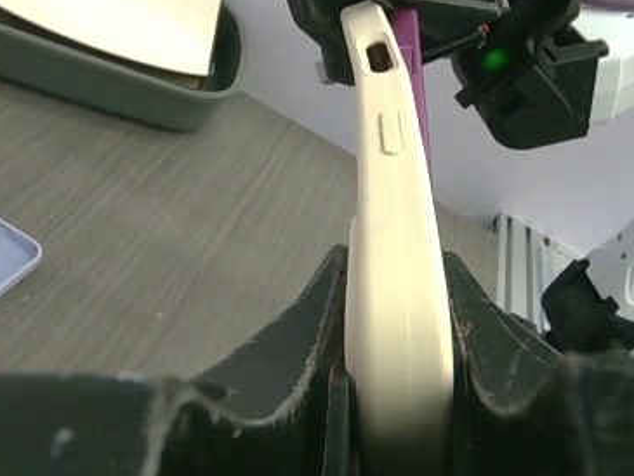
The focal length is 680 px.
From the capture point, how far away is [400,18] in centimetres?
19.8

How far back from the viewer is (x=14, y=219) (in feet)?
1.80

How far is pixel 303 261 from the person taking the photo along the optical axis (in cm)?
65.8

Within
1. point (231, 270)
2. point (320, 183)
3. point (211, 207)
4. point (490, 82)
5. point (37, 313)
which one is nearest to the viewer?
point (490, 82)

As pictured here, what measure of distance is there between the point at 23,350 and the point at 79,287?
0.07 m

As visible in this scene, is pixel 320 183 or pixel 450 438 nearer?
pixel 450 438

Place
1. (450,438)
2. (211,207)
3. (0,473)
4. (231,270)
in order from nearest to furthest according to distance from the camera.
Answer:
(0,473) < (450,438) < (231,270) < (211,207)

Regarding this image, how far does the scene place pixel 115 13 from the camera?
28.33 inches

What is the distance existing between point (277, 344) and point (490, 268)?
0.73m

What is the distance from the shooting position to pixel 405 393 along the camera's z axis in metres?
0.08

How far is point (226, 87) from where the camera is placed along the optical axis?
0.71 metres

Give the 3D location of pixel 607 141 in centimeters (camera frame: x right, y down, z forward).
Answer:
(36.6, -12.1, 81.6)

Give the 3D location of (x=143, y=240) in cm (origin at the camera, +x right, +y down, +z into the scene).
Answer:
(-14.1, 0.1, 58.9)

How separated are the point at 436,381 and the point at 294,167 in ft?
2.28

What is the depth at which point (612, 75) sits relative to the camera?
1.180 feet

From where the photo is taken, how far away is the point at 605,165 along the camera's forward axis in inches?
32.83

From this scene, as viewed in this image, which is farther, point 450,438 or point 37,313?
point 37,313

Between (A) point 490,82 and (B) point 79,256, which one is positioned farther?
(B) point 79,256

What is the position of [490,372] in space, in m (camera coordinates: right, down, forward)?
(0.020, 0.016, 0.079)

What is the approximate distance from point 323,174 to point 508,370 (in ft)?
2.34

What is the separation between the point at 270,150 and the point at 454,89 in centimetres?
24.4

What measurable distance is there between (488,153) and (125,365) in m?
0.55

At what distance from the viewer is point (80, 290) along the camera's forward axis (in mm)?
526
